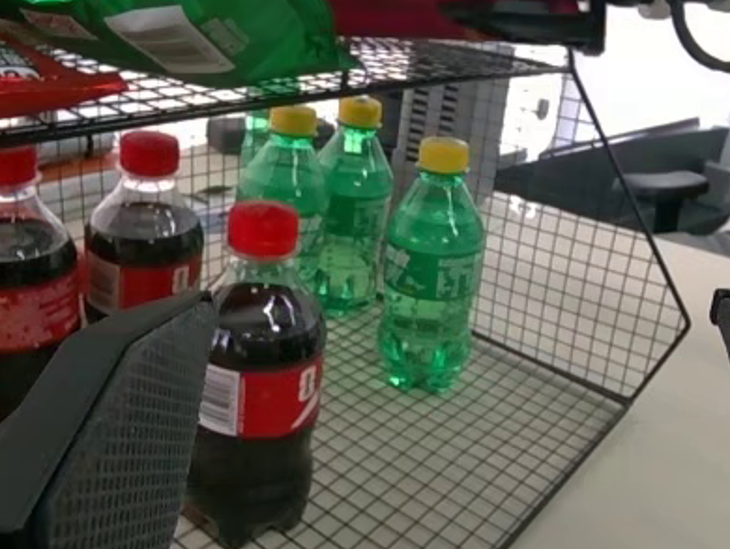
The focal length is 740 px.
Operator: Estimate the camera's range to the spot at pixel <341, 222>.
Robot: 491 millimetres
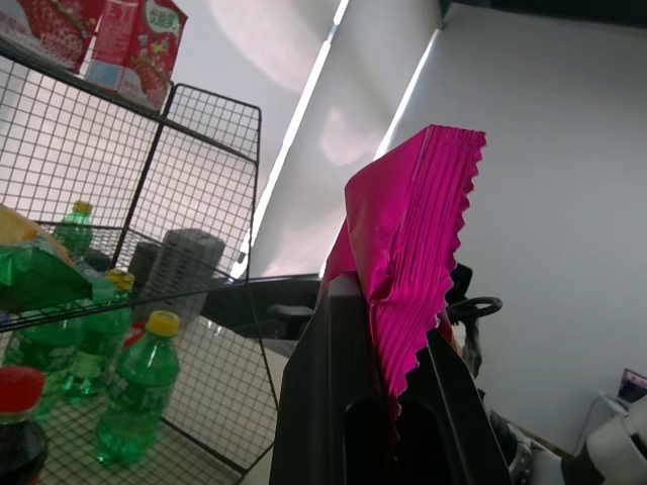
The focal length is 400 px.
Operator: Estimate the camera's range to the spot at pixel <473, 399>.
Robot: 63 millimetres
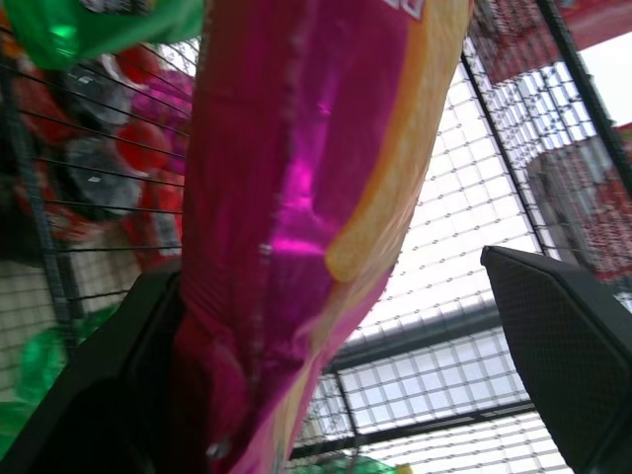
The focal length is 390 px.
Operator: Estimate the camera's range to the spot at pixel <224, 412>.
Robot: 60 millimetres
